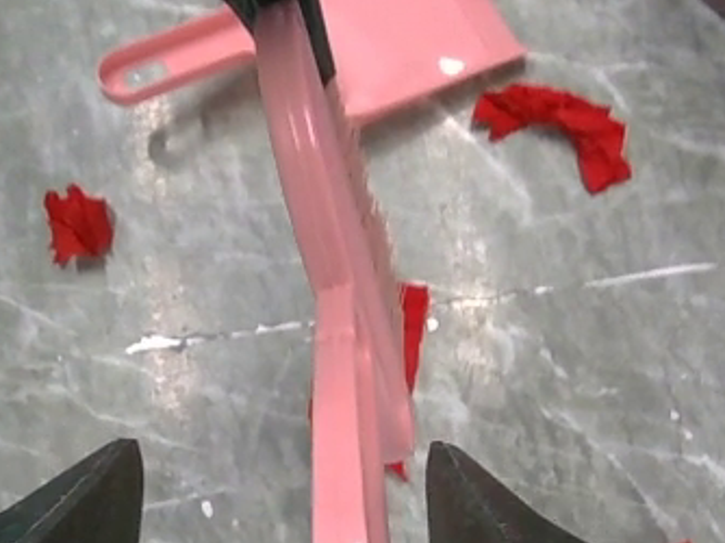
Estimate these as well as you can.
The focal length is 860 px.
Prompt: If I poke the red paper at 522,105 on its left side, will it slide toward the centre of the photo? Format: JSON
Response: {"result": "no"}

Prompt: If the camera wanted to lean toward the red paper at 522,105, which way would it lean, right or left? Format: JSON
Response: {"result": "right"}

